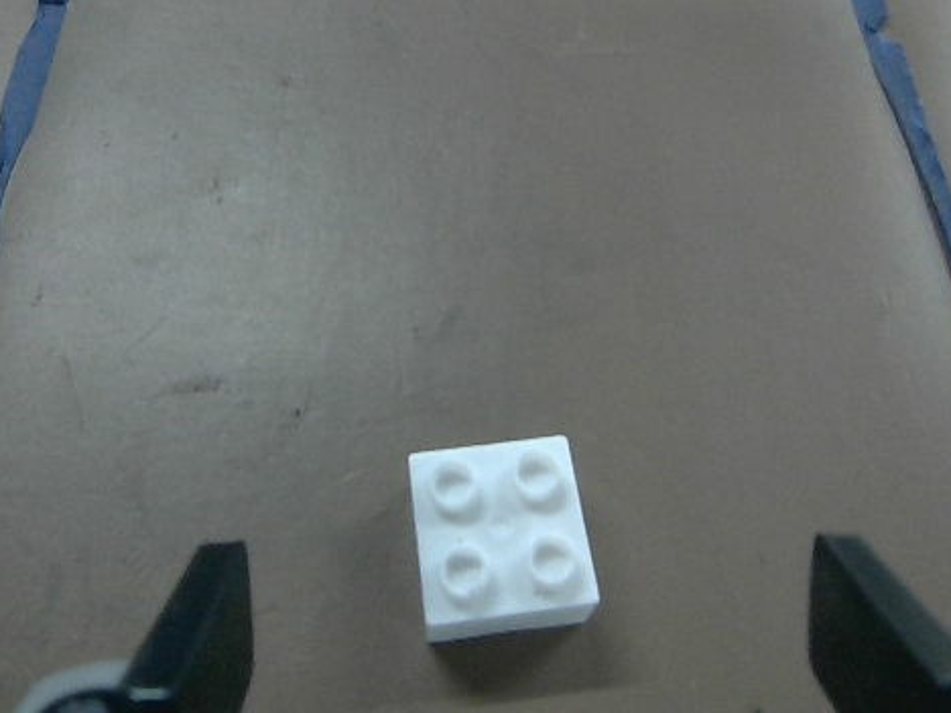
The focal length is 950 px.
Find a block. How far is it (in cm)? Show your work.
Pixel: (506, 565)
Edge pixels: (491, 445), (514, 631)
Span in pixels = sqrt((514 - 491)**2 + (631 - 445)**2) = 187 px
Real span ~ 3.3 cm
Depth = focal length * real span / span in pixels = 950 * 3.3 / 187 = 16.8 cm
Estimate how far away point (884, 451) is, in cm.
20.5
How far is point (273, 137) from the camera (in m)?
0.248
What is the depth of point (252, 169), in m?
0.242
